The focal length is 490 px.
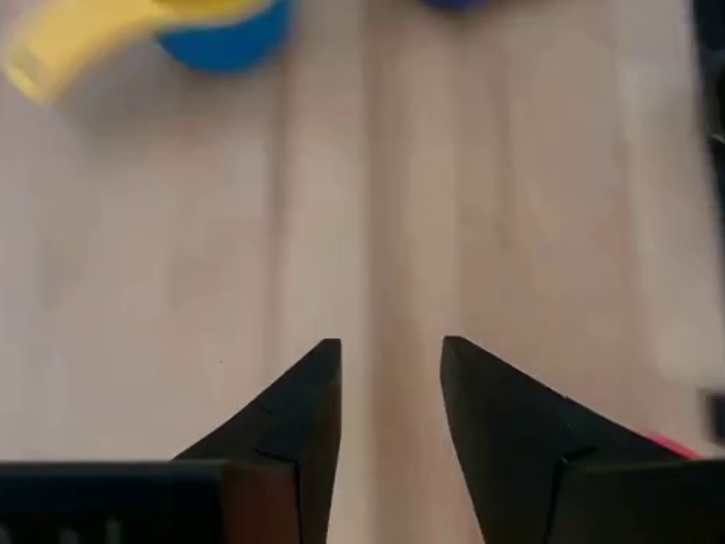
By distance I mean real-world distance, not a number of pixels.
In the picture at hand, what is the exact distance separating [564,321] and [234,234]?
166mm

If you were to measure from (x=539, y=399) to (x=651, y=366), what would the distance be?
0.205 metres

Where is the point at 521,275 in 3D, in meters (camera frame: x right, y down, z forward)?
(0.078, 0.002, 0.244)

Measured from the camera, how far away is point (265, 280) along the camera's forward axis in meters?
0.234

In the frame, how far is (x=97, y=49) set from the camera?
0.654 ft

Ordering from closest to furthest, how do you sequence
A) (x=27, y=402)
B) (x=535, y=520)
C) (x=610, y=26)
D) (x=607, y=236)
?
(x=535, y=520) → (x=27, y=402) → (x=607, y=236) → (x=610, y=26)

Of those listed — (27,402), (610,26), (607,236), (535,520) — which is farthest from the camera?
(610,26)

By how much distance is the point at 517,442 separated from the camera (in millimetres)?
69

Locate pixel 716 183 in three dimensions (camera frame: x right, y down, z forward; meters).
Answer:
(0.185, -0.046, 0.261)

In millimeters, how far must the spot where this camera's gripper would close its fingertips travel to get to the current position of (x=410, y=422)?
130

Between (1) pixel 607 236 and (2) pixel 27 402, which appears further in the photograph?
(1) pixel 607 236

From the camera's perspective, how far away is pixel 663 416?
23.8 cm

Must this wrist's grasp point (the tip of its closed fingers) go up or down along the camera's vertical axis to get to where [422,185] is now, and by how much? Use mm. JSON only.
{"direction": "up", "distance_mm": 64}

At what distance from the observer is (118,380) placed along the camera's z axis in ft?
0.725

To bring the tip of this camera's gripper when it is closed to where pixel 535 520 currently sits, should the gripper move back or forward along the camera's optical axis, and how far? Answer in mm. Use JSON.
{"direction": "back", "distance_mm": 45}

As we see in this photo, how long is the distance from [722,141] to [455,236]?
0.479ft

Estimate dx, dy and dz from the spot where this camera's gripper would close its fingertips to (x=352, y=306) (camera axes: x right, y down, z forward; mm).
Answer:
(-11, -4, 126)

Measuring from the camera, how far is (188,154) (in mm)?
242

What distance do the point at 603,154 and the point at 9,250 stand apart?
0.986 ft

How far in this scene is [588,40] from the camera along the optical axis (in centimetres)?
27.0

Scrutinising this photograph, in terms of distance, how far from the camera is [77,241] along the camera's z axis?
0.230 metres

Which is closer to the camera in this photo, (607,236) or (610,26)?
(607,236)

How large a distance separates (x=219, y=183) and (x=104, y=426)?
4.94 inches

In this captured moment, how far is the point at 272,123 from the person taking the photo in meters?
0.248

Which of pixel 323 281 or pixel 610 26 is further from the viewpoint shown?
pixel 610 26

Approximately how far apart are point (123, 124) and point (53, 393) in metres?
0.134

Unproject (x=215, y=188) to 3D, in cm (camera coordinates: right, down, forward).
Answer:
(-7.3, -4.1, 24.0)
